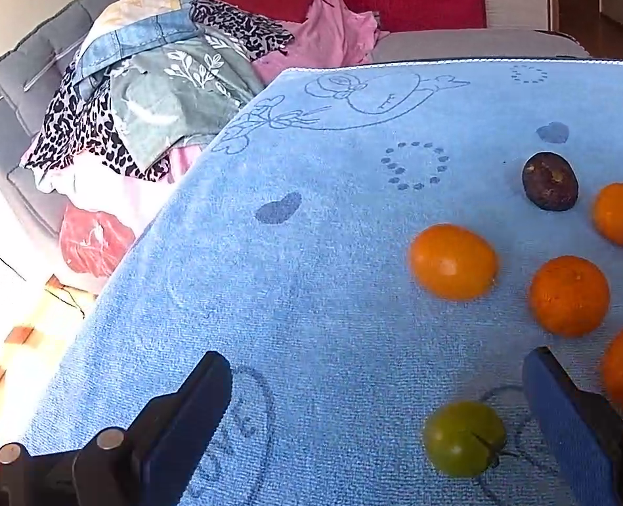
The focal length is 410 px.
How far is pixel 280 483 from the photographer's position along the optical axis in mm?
148

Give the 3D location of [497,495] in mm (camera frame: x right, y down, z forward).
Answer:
(66, 94, 122)

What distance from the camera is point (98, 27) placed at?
98.4 centimetres

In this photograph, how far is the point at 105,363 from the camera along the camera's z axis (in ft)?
0.716

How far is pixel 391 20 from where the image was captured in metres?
2.633

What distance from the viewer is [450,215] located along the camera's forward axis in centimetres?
24.3

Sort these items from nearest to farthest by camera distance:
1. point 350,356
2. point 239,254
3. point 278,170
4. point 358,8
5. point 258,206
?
point 350,356, point 239,254, point 258,206, point 278,170, point 358,8

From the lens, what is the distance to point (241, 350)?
204 mm

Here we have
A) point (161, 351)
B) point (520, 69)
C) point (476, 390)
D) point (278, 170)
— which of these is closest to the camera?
point (476, 390)

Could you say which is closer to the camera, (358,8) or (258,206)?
(258,206)

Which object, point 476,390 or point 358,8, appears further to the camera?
point 358,8

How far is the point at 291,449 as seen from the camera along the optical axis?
159mm

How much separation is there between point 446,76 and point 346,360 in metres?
0.372

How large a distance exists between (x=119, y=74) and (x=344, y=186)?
3.019ft

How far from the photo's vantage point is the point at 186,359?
0.683 feet

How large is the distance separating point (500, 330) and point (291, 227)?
0.150m

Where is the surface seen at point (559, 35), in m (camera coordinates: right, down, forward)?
(1.302, -1.201, 1.656)

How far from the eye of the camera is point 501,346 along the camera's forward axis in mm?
169

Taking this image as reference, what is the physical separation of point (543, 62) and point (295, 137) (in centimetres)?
36.5

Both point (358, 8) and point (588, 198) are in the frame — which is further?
point (358, 8)

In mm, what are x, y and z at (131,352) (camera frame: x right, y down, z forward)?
(-110, 59, 221)

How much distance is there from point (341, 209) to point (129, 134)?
0.795m

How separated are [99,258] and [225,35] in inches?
32.34
